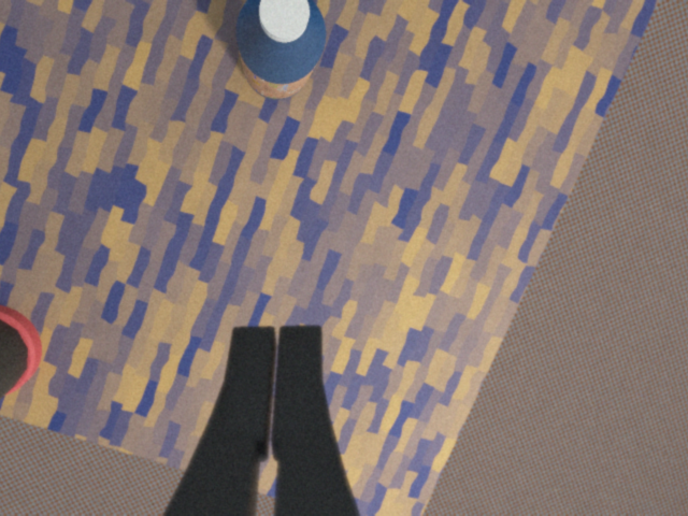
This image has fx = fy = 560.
- Is the point at (211, 73) less than 1000 millimetres from the camera?
- Yes
- What distance separates the bottle seen at (280, 49) from the camera? Roughly is fine. Spell it out.
- Three hundred sixty-two millimetres
- Which sits further from the lens, the point at (332, 335) or the point at (588, 380)?
- The point at (588, 380)
- How far are the bottle seen at (280, 49) and the point at (320, 51) from each other? Roughly is fine. Spell it out.
- Forty-one millimetres
- Let me know the depth of the point at (650, 472). Roughly is fine. Spell it out.
- One thousand eight hundred eleven millimetres
- Compute the depth of the point at (456, 427) in camera coordinates. Roughly is fine. Spell it out.
- Six hundred twenty-three millimetres
